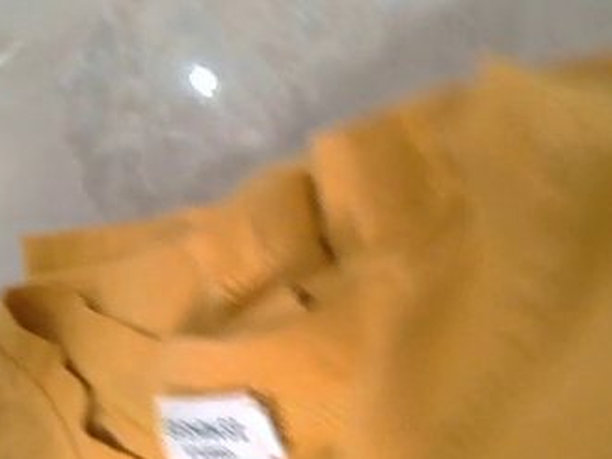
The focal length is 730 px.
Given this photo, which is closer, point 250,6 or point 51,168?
point 250,6

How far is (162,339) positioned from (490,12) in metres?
0.11

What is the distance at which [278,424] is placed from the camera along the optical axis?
0.14m

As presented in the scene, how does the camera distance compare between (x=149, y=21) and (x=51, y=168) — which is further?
(x=51, y=168)

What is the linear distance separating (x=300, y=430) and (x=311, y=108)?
85 mm

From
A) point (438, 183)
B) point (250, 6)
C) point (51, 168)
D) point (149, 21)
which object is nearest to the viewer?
point (438, 183)

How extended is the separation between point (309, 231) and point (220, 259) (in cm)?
3.1

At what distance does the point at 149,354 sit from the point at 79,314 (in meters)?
0.05

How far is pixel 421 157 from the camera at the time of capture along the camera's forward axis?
4.95 inches

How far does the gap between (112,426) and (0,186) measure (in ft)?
0.64

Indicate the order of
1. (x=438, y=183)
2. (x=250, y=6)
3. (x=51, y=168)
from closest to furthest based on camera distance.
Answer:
1. (x=438, y=183)
2. (x=250, y=6)
3. (x=51, y=168)

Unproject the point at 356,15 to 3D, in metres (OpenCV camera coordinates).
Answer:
(0.011, -0.050, 0.175)

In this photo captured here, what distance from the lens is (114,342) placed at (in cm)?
22.0

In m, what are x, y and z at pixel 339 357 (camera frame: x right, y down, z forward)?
(0.006, 0.023, 0.129)

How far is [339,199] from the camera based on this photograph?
0.14 meters

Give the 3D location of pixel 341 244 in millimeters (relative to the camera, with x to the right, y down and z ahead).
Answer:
(6, 3, 138)

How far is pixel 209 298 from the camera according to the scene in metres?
0.18

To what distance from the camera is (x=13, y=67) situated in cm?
34.3

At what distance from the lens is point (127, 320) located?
0.716ft

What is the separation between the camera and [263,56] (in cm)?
20.1

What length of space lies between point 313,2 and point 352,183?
70 millimetres

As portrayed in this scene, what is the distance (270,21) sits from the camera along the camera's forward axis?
0.20m
